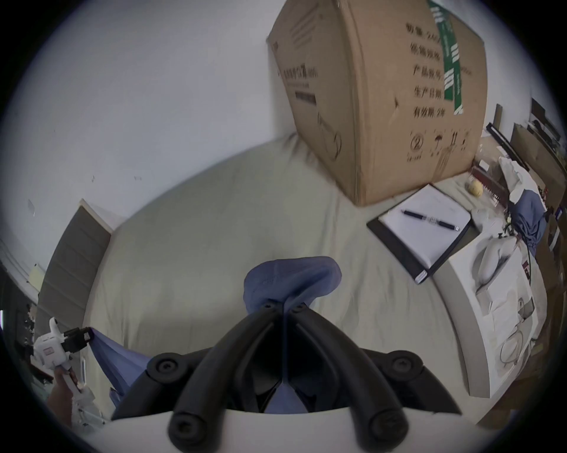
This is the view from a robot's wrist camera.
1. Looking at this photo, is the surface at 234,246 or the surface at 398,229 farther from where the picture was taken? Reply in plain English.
Comparing the surface at 398,229 and the surface at 234,246, the more distant object is the surface at 234,246.
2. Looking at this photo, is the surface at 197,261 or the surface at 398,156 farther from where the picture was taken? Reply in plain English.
Comparing the surface at 398,156 and the surface at 197,261, the more distant object is the surface at 197,261.
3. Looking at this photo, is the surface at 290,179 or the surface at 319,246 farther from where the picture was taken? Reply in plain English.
Comparing the surface at 319,246 and the surface at 290,179, the more distant object is the surface at 290,179.
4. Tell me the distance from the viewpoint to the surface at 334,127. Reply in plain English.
The surface at 334,127 has a depth from the camera of 32.6 cm.
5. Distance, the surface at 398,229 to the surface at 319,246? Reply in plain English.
The surface at 319,246 lies at a distance from the surface at 398,229 of about 17.0 cm.
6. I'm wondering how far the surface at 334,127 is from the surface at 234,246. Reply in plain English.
The distance separating the surface at 234,246 and the surface at 334,127 is roughly 36.5 cm.
